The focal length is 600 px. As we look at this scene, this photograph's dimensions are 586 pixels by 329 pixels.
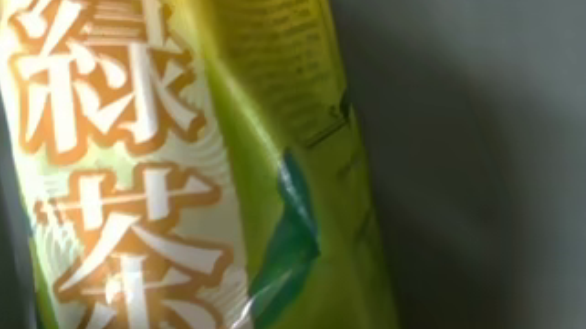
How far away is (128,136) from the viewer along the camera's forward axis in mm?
67

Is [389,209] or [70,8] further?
[389,209]

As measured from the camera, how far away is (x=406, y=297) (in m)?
0.112

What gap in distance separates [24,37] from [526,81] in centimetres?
8.1

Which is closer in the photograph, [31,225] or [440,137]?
[31,225]

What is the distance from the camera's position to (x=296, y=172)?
0.071 meters

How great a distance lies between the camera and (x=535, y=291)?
0.360 feet

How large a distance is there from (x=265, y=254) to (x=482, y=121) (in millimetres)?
56

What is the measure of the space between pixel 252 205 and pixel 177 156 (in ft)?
0.034

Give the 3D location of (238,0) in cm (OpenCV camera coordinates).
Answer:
(-0.7, -2.2, 7.9)

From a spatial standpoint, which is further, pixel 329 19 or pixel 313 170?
pixel 329 19

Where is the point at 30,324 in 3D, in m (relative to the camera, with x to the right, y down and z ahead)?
(-0.056, 0.034, 0.121)

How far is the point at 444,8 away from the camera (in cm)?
10.6

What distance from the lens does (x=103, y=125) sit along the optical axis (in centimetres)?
6.7

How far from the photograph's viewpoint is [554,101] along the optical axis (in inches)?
4.17

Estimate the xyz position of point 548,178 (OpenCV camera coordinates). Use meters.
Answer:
(0.044, 0.002, 0.107)

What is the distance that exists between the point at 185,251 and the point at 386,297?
3.8 centimetres

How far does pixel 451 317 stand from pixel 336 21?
5.8 centimetres

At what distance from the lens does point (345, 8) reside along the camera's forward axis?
10.7 cm

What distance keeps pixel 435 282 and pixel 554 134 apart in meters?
0.033

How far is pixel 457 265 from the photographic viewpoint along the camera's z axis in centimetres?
11.1
